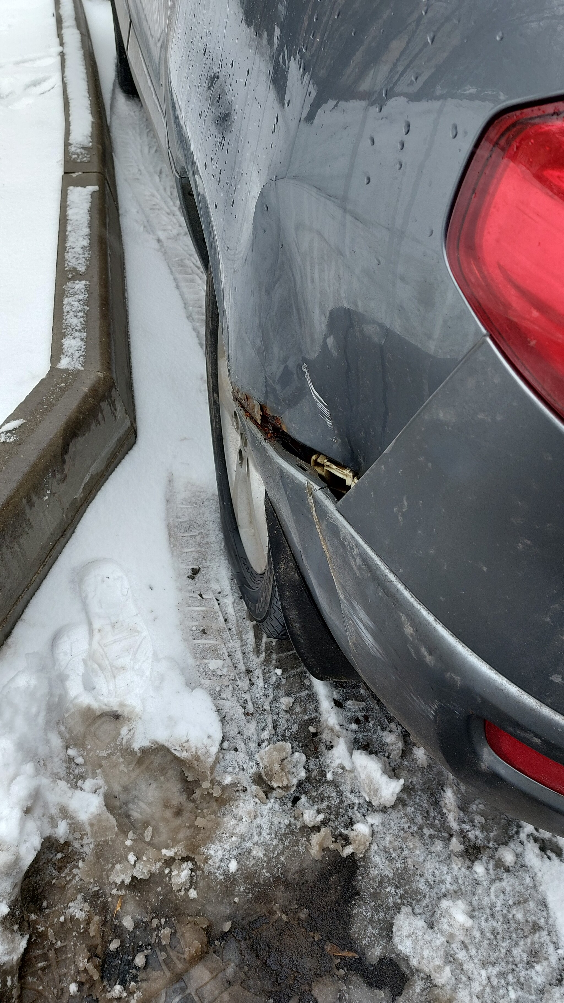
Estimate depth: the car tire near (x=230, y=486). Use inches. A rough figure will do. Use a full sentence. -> Relative to the camera, the car tire near (x=230, y=486) sits at a depth of 53 inches.
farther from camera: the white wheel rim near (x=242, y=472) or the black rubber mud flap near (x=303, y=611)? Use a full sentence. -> Of the white wheel rim near (x=242, y=472) and the black rubber mud flap near (x=303, y=611), the one farther from the camera is the white wheel rim.
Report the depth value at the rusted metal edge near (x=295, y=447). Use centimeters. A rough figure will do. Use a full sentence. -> The camera is separated from the rusted metal edge near (x=295, y=447) by 93 centimeters.
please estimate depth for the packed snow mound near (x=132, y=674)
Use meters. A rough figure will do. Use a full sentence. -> The camera sees the packed snow mound near (x=132, y=674) at a depth of 1.24 meters.
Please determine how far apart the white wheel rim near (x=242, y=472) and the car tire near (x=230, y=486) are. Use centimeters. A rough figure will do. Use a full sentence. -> Measured in 3D, the distance from the white wheel rim near (x=242, y=472) to the car tire near (x=230, y=486) is 8 centimeters.
